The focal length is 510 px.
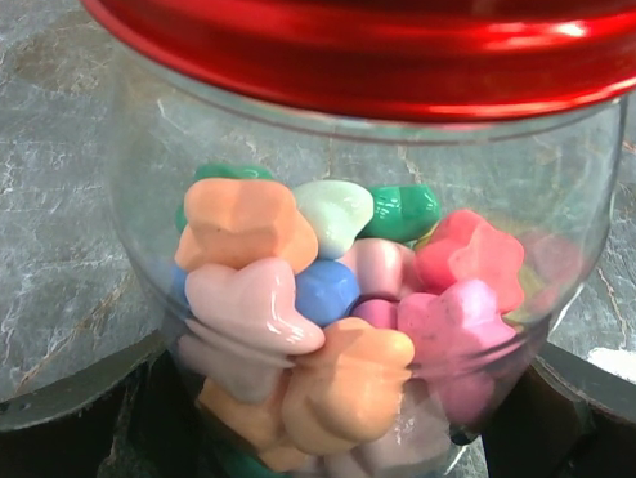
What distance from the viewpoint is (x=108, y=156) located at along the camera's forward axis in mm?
189

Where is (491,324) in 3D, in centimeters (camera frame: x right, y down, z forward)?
(2.8, 1.4, 8.0)

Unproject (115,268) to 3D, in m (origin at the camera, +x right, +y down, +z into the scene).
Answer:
(-0.064, 0.009, 0.163)

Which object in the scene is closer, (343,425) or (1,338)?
(343,425)

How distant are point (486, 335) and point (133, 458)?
0.065 meters

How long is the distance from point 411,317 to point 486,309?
0.48 inches

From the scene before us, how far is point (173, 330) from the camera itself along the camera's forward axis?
0.300ft

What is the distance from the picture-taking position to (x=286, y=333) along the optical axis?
0.247 feet

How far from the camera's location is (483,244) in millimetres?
88

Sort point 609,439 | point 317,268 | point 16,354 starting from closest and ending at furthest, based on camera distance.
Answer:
point 609,439 → point 317,268 → point 16,354

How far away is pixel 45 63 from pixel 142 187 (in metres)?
0.083

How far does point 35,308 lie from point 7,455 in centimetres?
10.3

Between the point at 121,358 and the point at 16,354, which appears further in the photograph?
the point at 16,354

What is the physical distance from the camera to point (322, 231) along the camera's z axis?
88 mm

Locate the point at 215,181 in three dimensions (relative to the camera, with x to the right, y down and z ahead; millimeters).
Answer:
(-17, -10, 87)

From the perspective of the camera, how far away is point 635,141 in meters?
0.259

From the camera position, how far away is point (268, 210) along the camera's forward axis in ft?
0.272

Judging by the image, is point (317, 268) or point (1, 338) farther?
point (1, 338)

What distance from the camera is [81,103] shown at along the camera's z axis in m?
0.204

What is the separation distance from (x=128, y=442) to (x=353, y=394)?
0.141ft

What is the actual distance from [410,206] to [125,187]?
120 millimetres

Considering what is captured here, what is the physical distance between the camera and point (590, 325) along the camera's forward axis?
18.0 centimetres

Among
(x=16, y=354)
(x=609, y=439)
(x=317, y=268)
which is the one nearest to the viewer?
(x=609, y=439)
